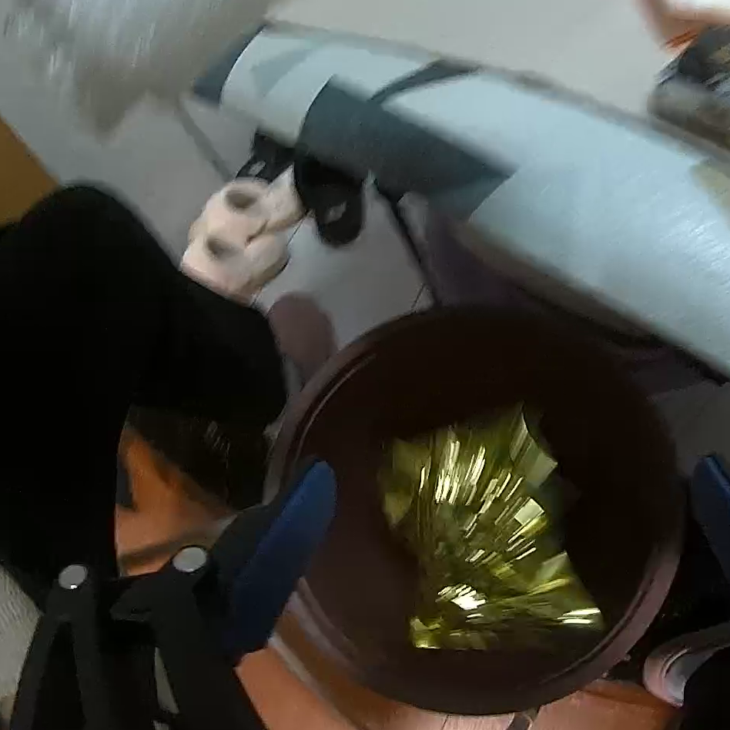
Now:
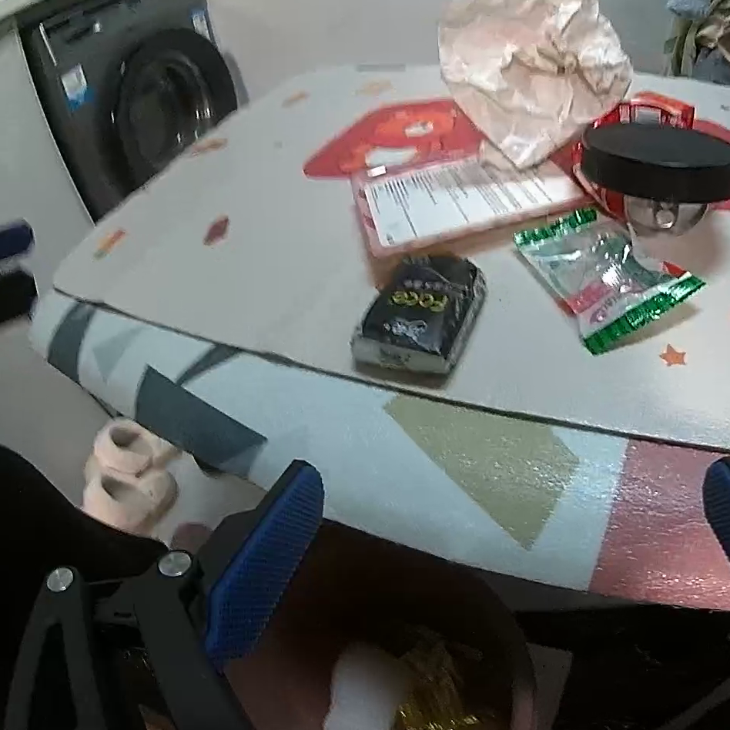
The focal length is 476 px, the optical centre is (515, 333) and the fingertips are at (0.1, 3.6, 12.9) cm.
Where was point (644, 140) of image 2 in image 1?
out of view
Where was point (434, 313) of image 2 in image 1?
out of view
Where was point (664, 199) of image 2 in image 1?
out of view
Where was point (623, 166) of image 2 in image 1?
out of view
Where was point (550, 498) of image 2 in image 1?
out of view
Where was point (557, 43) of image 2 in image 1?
out of view
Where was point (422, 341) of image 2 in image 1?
out of view
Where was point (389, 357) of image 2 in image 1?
[713, 113]
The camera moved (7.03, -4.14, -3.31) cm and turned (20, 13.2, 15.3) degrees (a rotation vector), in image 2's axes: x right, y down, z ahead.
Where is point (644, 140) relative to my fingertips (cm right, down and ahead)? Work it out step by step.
In image 1: out of view, so can't triangulate
Depth ≈ 23.8 cm
Right of the camera ≈ 7.1 cm
Down from the camera ≈ -10.6 cm
From the fingertips = (right, down, depth) - fingertips = (7.1, -10.6, 23.8) - (0.1, 3.6, 12.9) = (7.0, -14.2, 10.9) cm
Between the fingers? no
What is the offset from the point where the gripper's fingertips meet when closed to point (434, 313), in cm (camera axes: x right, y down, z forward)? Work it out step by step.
In image 1: out of view, so can't triangulate
Depth ≈ 20.8 cm
Right of the camera = (x - centre x) · depth / focal length = (434 - 515) · 20.8 / 476 = -3.5 cm
Down from the camera = (y - centre y) · depth / focal length = (313 - 333) · 20.8 / 476 = -0.9 cm
From the fingertips = (right, down, depth) - fingertips = (-3.5, -0.9, 20.8) - (0.1, 3.6, 12.9) = (-3.6, -4.5, 7.9) cm
Between the fingers? no
